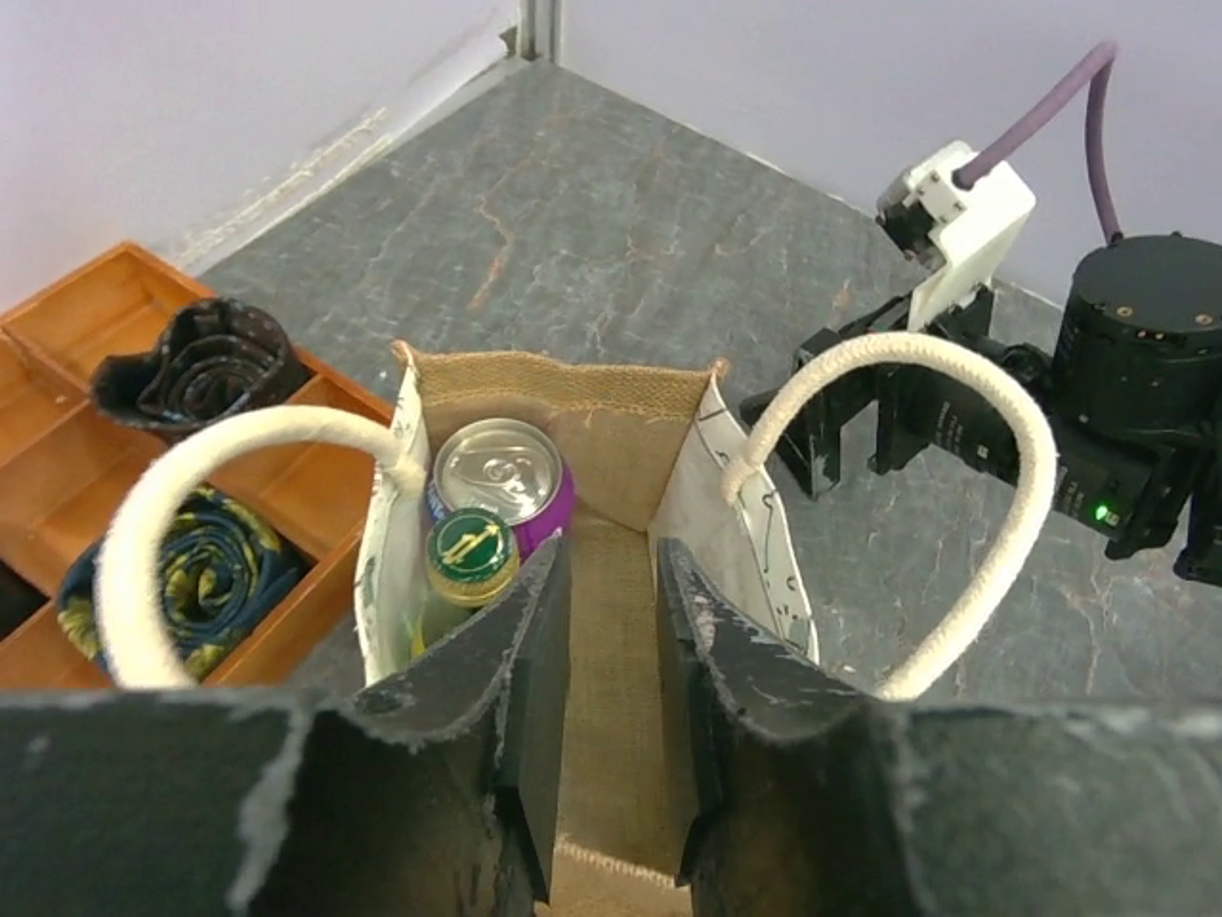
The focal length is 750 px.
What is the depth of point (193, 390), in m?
0.42
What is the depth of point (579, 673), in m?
0.39
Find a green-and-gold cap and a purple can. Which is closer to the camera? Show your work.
Green-and-gold cap: at (472, 545), depth ≈ 22.0 cm
Purple can: at (499, 467), depth ≈ 31.9 cm
Comparison: 22.0 < 31.9
Closer to the camera: green-and-gold cap
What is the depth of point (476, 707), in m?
0.07
